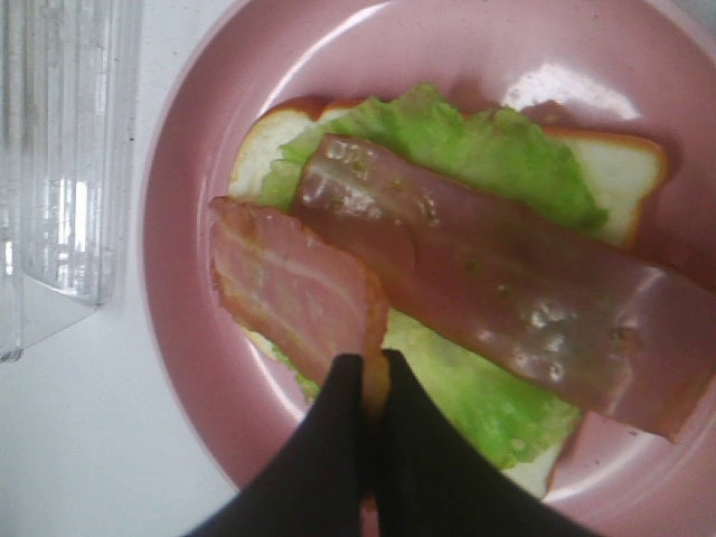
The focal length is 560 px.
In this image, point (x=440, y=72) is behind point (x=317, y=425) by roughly 9 centimeters.
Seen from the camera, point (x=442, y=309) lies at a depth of 15 centimeters.
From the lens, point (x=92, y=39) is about 25 centimeters away.
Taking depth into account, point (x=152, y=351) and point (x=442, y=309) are 18 centimeters apart.
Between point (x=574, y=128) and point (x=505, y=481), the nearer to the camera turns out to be point (x=505, y=481).
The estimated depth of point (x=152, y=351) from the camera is 28 centimeters.
